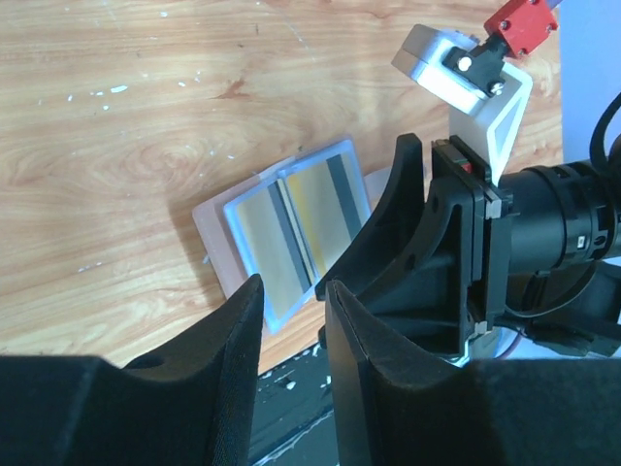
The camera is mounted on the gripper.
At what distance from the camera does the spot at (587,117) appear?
60.7 centimeters
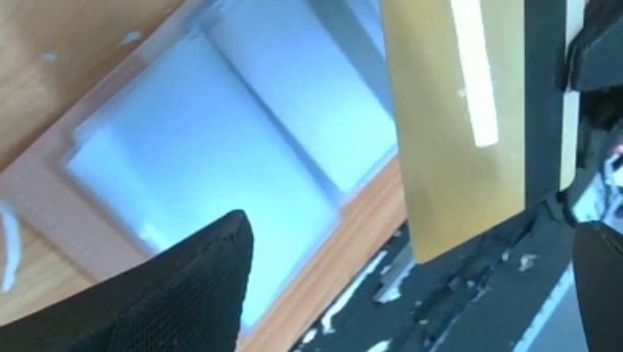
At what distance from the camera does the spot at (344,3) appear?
25.7 centimeters
